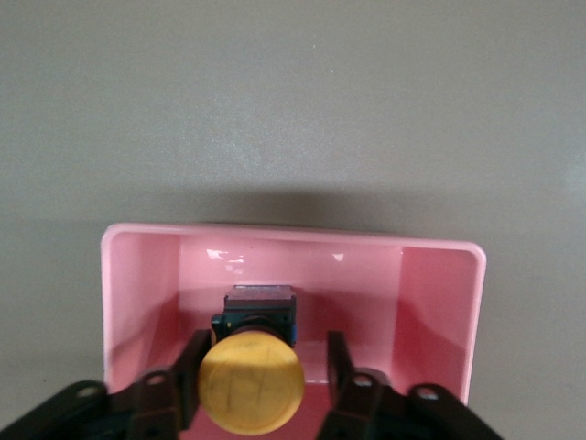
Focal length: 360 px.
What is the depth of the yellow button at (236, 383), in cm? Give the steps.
Actual size ≈ 3.7 cm
Endpoints: (198, 383), (303, 383)
Size in the image = 303 − 198 = 105 px
Distance from the camera = focal length × actual size ÷ size in the image = 360 × 3.7 ÷ 105 = 12.7 cm
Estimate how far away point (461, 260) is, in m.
0.146
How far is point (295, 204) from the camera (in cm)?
20.1
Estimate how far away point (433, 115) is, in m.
0.199
